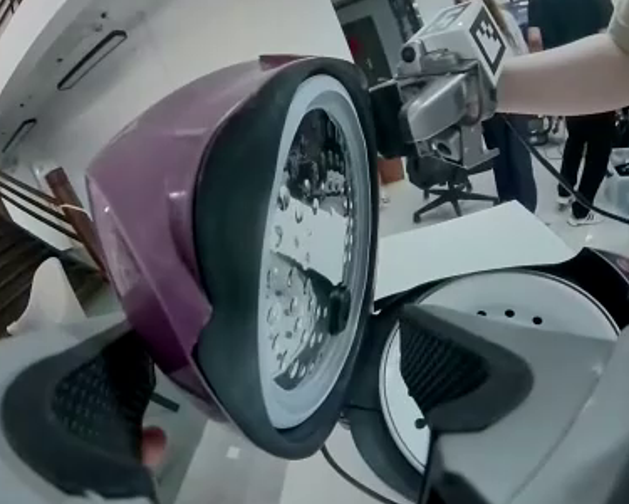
The picture puts the spot at pixel (487, 289) at a depth of 0.3 meters.
Relative to the camera, the spot at pixel (225, 37) is deeper than the spot at pixel (386, 86) by 1.6 meters.
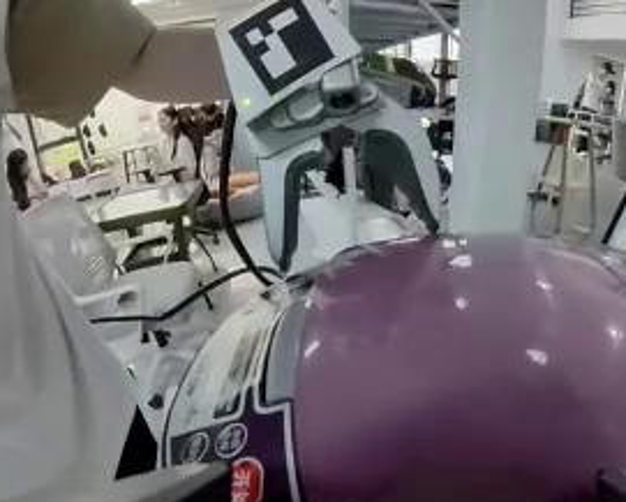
The picture puts the spot at pixel (569, 204) at a depth of 2.0 meters.
